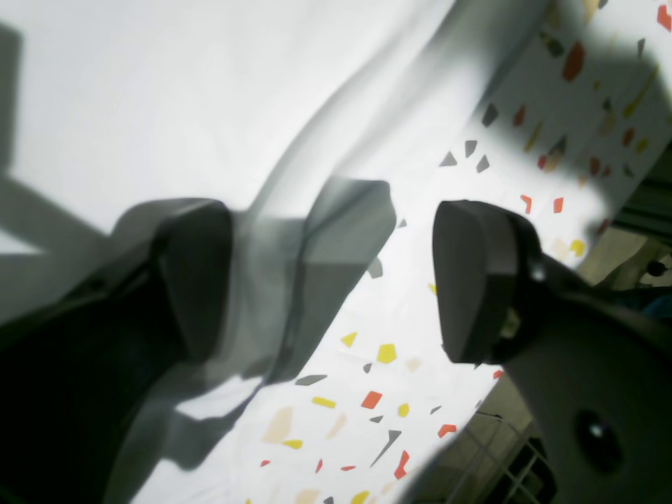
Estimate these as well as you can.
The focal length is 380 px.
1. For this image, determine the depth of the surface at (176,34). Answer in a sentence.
In this image, the depth of the surface at (176,34) is roughly 3.6 inches.
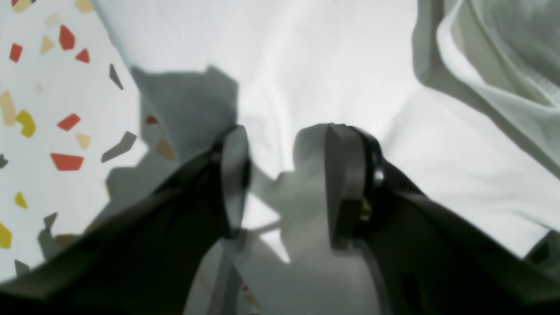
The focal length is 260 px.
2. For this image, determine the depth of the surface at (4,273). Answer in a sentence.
In this image, the depth of the surface at (4,273) is roughly 5.3 inches.
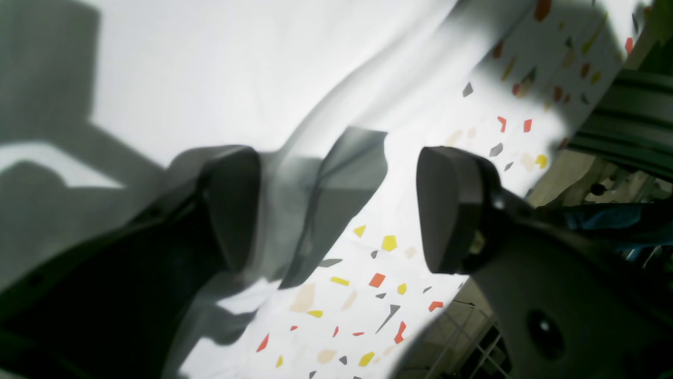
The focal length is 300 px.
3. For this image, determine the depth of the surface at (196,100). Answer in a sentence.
In this image, the depth of the surface at (196,100) is roughly 3.9 inches.
